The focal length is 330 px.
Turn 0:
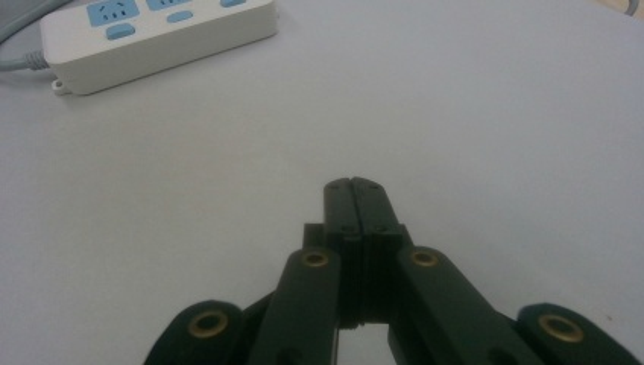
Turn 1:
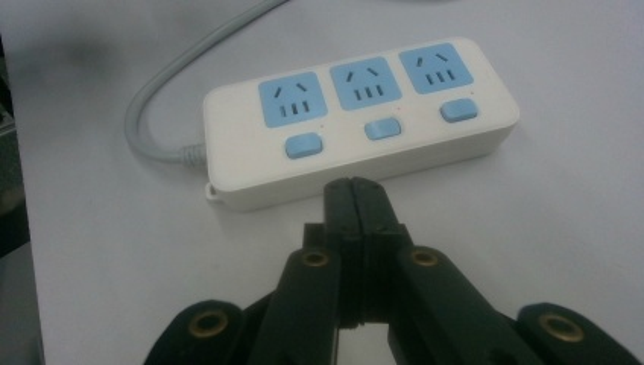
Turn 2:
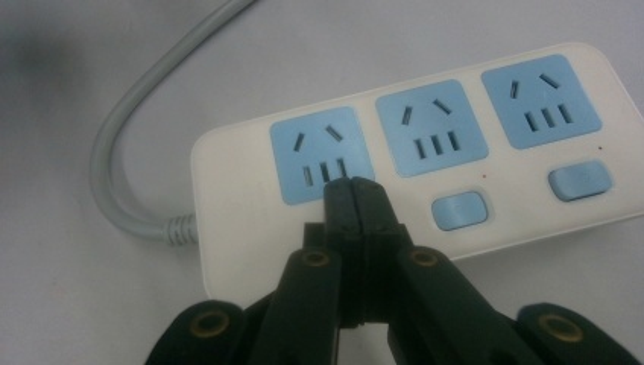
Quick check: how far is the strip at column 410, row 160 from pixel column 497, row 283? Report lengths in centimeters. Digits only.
6.4
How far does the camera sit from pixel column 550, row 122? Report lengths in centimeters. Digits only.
12.0
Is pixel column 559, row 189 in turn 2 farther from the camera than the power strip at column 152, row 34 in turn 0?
no
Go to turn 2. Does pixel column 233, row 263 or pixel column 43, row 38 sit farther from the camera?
pixel column 43, row 38
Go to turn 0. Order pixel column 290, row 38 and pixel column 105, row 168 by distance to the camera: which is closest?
pixel column 105, row 168
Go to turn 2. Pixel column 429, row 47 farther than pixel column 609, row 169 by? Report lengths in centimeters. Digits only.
5.6
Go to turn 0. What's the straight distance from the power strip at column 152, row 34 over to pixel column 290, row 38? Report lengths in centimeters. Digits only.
10.6
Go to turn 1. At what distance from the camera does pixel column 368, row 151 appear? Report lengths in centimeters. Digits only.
16.7
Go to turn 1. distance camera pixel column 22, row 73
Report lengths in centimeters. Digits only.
24.4
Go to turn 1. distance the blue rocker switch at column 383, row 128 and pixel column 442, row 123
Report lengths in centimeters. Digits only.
3.1
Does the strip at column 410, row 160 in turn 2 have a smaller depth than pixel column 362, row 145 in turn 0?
yes
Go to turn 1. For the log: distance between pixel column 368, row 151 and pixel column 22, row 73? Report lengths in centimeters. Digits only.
26.6
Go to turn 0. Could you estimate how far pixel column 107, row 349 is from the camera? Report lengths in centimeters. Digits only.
14.9
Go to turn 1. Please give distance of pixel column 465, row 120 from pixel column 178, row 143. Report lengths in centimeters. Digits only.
17.2
